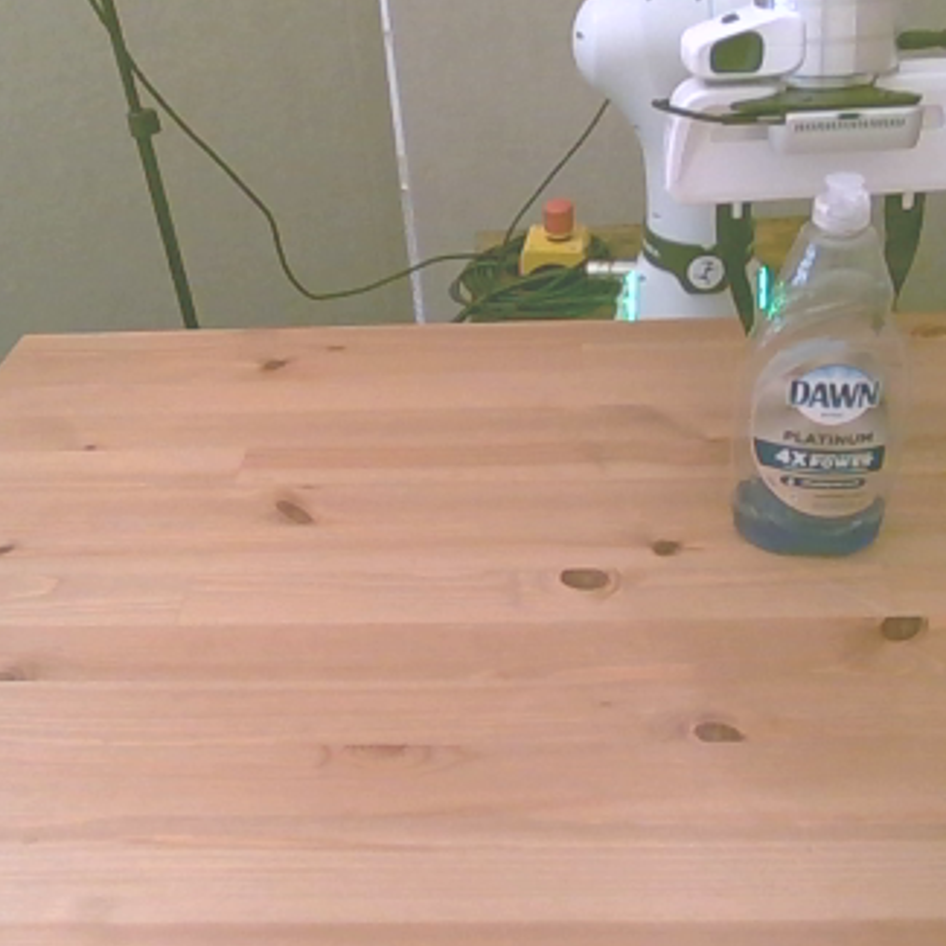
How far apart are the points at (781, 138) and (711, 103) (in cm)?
5.2
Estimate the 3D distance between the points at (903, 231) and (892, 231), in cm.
0.7
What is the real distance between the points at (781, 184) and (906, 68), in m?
0.100
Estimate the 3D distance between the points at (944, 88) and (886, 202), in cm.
7.6
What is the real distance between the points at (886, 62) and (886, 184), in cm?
7.9
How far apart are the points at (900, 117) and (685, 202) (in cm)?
13.9
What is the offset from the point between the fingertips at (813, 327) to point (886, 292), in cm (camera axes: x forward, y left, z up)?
-2.4, -4.2, 2.1
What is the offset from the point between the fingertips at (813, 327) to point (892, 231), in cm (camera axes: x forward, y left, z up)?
-4.3, -4.0, 5.9
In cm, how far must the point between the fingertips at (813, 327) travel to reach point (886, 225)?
8.4
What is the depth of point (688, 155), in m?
0.709
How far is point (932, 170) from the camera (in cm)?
70.9
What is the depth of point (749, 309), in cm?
76.3
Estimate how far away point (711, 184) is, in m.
0.718
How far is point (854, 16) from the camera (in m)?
0.646
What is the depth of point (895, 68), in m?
0.679
